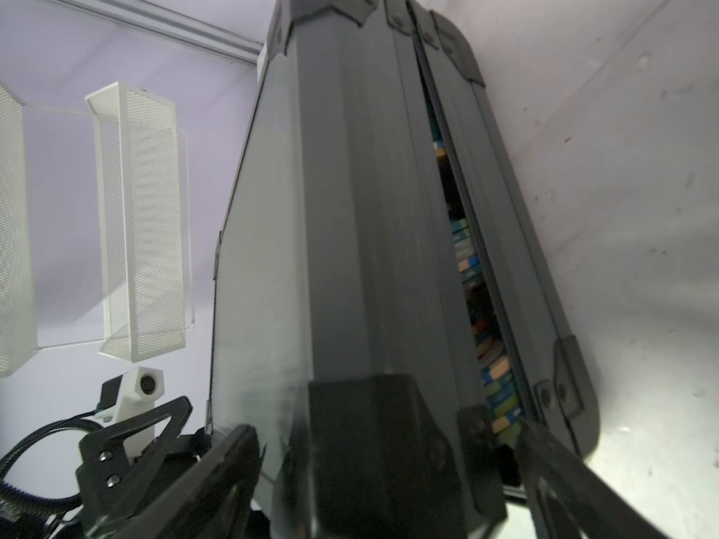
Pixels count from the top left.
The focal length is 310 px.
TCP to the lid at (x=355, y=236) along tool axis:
2.1 centimetres
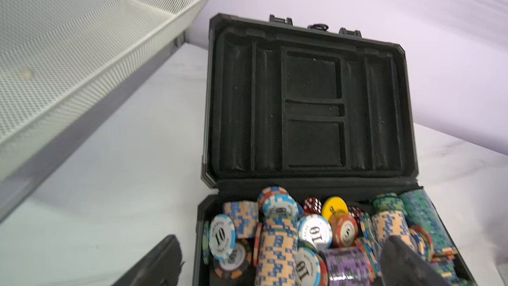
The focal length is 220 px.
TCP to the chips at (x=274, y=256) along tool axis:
8.0 centimetres
